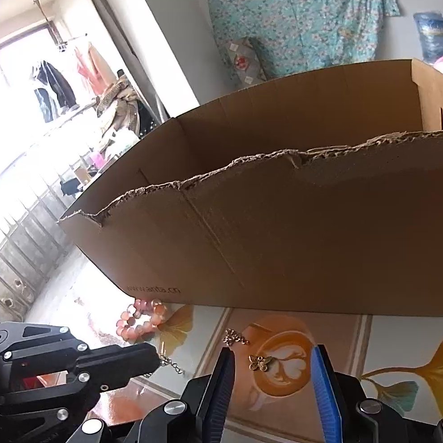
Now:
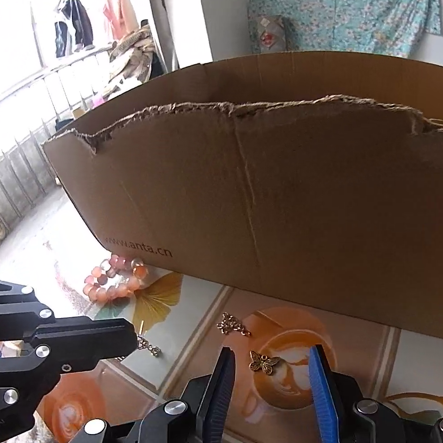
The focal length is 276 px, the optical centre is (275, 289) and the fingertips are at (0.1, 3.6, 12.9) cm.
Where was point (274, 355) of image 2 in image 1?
[268, 355]
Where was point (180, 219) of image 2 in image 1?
[176, 264]
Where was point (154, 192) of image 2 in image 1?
[151, 248]
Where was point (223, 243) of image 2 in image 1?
[211, 275]
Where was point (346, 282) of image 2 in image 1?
[309, 286]
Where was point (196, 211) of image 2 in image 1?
[184, 256]
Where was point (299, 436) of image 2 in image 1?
[294, 416]
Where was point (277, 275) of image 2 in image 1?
[258, 291]
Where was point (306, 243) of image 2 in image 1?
[266, 263]
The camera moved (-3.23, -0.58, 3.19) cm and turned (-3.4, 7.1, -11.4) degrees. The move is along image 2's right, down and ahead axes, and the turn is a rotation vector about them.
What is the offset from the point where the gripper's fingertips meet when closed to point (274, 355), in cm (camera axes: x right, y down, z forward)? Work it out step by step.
Same point in image 1: (268, 355)
Lens distortion: small
Without the rotation = (268, 355) rotated by (3.4, -7.1, 11.4) degrees = (223, 333)
Shift in x = 223 − 274 = -51 px
Pixels from centre = 223 − 275 = -52 px
Depth = (focal length × move right − pixels from centre × move ahead) / shift = (276 × (-3.23) − (-52) × 3.19) / (-51) = (-891.48 − (-165.88)) / (-51) = -725.6 / (-51) = 14.2 cm
Right of the camera = (x − centre x) × depth / focal length = (274 − 275) × 14.2 / 276 = -0.1 cm
Down from the camera = (y − centre y) × depth / focal length = (355 − 289) × 14.2 / 276 = 3.4 cm
Offset = (right, down, depth) − fingertips = (-0.1, 3.4, 14.2) − (0.1, 3.6, 12.9) = (-0.2, -0.2, 1.3) cm
Would the fingertips close on that exact spot? maybe
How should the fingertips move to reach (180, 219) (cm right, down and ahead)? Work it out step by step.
Same point in image 1: (176, 264)
Lens distortion: small
Without the rotation = (176, 264) rotated by (3.4, -7.1, 11.4) degrees = (144, 222)
Shift in x = 144 − 180 = -36 px
Pixels from centre = 144 − 275 = -131 px
Depth = (focal length × move right − pixels from centre × move ahead) / shift = (276 × (-3.23) − (-131) × 3.19) / (-36) = (-891.48 − (-417.89)) / (-36) = -473.59 / (-36) = 13.2 cm
Right of the camera ≈ -4.8 cm
Down from the camera ≈ -3.5 cm
Offset = (right, down, depth) − fingertips = (-4.8, -3.5, 13.2) − (0.1, 3.6, 12.9) = (-4.9, -7.1, 0.3) cm
Would the fingertips close on that exact spot? no
